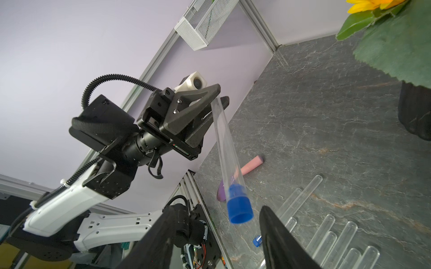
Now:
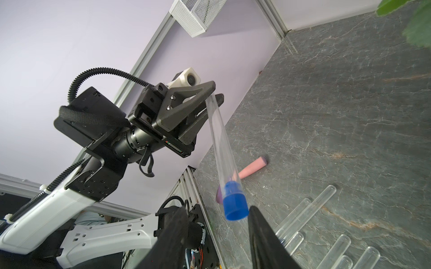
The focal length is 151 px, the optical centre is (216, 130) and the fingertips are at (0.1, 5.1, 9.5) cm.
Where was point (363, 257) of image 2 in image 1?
[344, 230]
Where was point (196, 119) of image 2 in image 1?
[202, 122]
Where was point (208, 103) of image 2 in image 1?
[214, 105]
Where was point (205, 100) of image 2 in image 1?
[210, 103]
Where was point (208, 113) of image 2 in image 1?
[213, 116]
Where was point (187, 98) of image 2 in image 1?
[193, 101]
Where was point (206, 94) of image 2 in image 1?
[211, 96]
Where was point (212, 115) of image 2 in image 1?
[217, 118]
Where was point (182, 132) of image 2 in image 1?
[188, 135]
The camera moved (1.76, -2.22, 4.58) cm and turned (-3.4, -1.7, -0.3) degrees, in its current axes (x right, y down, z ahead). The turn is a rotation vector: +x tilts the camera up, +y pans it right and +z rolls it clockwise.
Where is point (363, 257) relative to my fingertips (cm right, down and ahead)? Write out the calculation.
In image 1: (344, 230)
Lens distortion: small
With the camera's turn undone = (344, 230) rotated by (3.4, 1.7, 0.3) degrees = (346, 221)
Parallax in y = 221 - 257 = -36 px
Pixels from centre = 221 - 130 = 91 px
Depth = (focal length * move down - pixels from centre * move ahead) / parallax = (151 * (-2.22) - 91 * 4.58) / (-36) = (-335.22 - 416.78) / (-36) = -752 / (-36) = 20.9 cm
Right of the camera ≈ 20.3 cm
Down from the camera ≈ 16.4 cm
Offset = (right, down, depth) - fingertips = (20.3, 16.4, 20.9) - (0.1, 5.1, 9.5) = (20.2, 11.3, 11.4) cm
Between the fingers? no
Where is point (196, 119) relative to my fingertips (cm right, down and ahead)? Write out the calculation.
In image 1: (202, 122)
Lens distortion: small, but non-square pixels can throw off triangulation
Depth by eye ≈ 19.5 cm
Right of the camera = (x - centre x) * depth / focal length = (196 - 216) * 19.5 / 151 = -2.6 cm
Down from the camera = (y - centre y) * depth / focal length = (119 - 130) * 19.5 / 151 = -1.4 cm
Offset = (right, down, depth) - fingertips = (-2.6, -1.4, 19.5) - (0.1, 5.1, 9.5) = (-2.7, -6.5, 10.0) cm
Between the fingers? no
